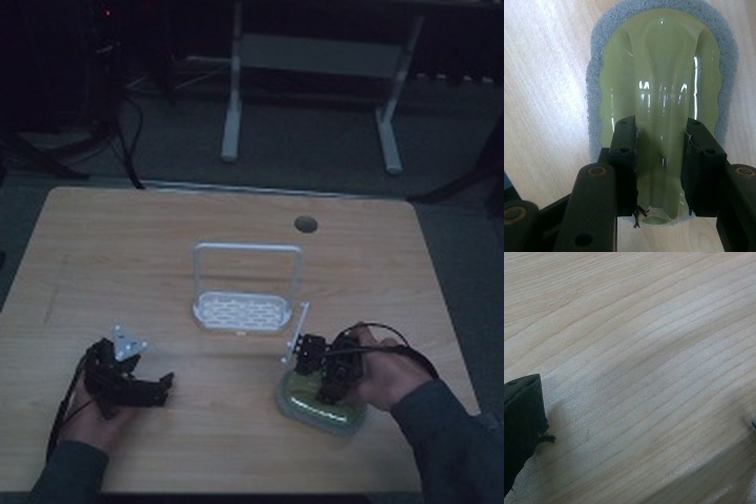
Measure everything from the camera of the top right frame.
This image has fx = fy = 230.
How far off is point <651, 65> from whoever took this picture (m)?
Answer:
Roughly 0.083 m.
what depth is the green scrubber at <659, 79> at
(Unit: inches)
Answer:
Roughly 3.3 in.
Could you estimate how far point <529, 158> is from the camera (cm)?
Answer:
Roughly 17.4 cm.
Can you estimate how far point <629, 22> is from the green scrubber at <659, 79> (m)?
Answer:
Roughly 0.025 m.
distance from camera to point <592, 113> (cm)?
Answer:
Roughly 11.5 cm.
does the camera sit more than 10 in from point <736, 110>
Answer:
No.
